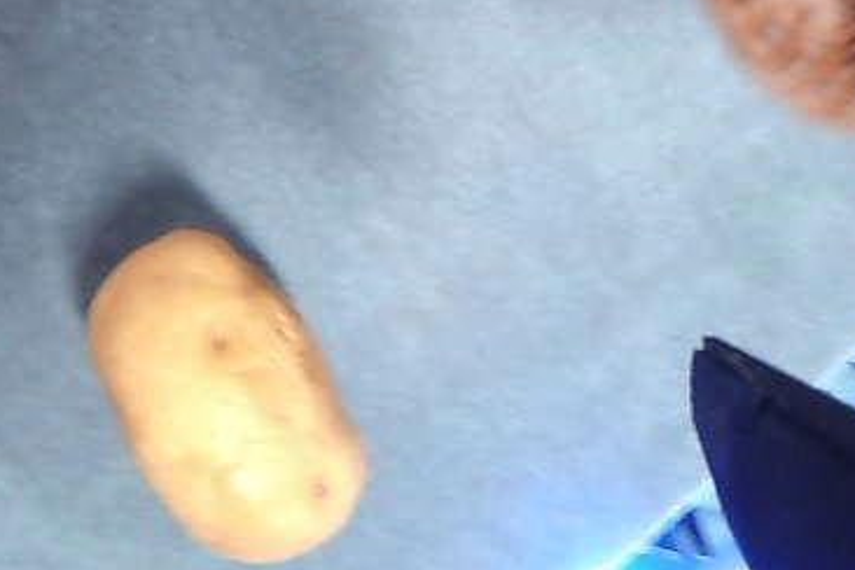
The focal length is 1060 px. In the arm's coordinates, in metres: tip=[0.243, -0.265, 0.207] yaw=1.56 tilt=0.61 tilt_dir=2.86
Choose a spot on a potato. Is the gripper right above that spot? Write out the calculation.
Potato: at (227, 395)
Going straight down, the gripper lands at: (238, 395)
Error right in the picture ≈ -0.003 m
Error up in the picture ≈ 0.000 m
Picture right, in the arm's axes = (cos(yaw), sin(yaw)) = (cos(1.56), sin(1.56)) = (0.011, 1.000)
Picture up, in the arm's axes = (-sin(yaw), cos(yaw)) = (-1.000, 0.011)
Move = error right · picture right + error up · picture up = -0.003 · (0.011, 1.000) + 0.000 · (-1.000, 0.011) = (0.000, -0.003) m
Goal = tip + move = (0.243, -0.265) + (0.000, -0.003) = (0.243, -0.268) m
Distance to move = √(0.000² + (-0.003)²) = 0.003 m
Lined up (within 0.02 m)? 0.003 < 0.02, so yes
